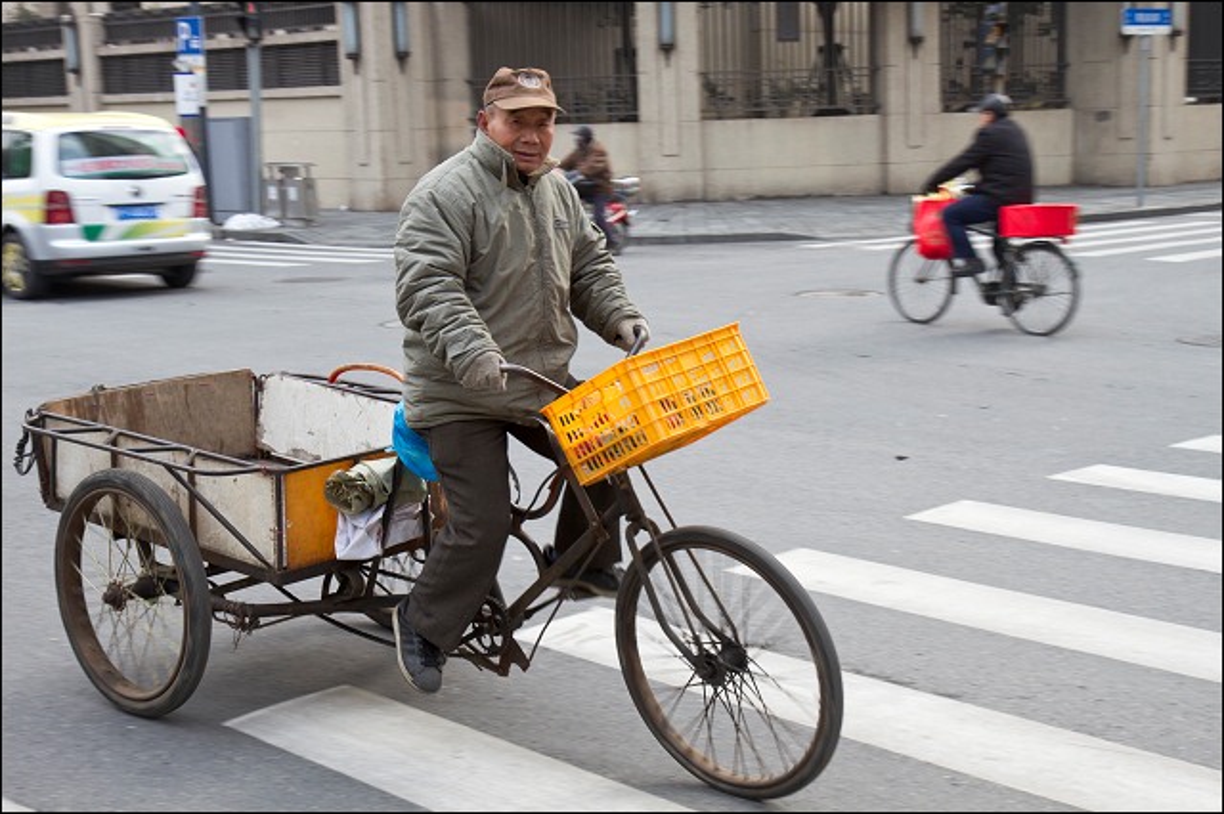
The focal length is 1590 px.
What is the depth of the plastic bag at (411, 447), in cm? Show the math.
Endpoints: (394, 408), (436, 482)
Actual size ≈ 24.4 cm
Apparent size = √((436 - 394)² + (482 - 408)²) = 85 px
Distance = focal length · actual size / apparent size = 1590 · 24.4 / 85 = 456.4 cm
